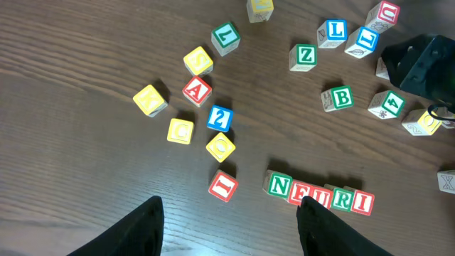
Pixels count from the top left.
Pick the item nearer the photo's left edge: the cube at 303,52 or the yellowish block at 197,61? the yellowish block
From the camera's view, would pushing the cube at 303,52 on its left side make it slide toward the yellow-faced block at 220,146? no
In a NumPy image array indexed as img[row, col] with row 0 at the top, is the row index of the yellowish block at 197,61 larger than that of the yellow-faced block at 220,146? no
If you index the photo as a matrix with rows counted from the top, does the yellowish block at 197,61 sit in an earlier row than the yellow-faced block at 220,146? yes
